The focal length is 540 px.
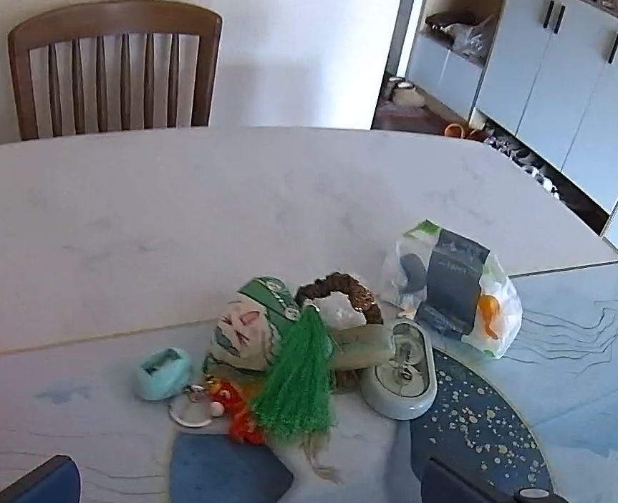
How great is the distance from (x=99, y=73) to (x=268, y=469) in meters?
1.027

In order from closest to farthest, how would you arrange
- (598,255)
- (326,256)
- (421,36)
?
(326,256) < (598,255) < (421,36)

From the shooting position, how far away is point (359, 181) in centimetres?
56.3

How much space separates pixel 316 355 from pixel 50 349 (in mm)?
173

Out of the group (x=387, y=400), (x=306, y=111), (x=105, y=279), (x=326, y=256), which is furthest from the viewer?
(x=306, y=111)

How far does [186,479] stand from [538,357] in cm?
29.1

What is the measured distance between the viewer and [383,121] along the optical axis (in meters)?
2.740

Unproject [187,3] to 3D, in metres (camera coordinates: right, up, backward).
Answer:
(-0.259, 0.575, -1.113)

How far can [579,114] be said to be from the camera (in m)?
2.095

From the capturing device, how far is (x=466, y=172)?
0.644 m

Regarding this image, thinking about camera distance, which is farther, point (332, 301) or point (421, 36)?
point (421, 36)

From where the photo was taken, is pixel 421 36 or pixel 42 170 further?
pixel 421 36

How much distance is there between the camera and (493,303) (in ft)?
1.203

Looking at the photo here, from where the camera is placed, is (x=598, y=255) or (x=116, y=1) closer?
(x=598, y=255)

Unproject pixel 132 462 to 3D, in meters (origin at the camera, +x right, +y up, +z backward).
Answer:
(-0.096, -0.114, -0.266)

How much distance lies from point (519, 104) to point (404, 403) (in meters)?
2.442

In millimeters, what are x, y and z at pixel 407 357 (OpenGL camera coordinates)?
(68, -70, -355)

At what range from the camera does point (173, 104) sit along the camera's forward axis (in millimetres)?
1169

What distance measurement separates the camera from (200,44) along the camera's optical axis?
108.2 cm

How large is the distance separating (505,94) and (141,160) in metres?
2.376

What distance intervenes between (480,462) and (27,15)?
1.149 metres

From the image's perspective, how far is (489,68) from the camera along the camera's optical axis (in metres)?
2.533

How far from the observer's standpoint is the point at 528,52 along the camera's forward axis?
89.92 inches
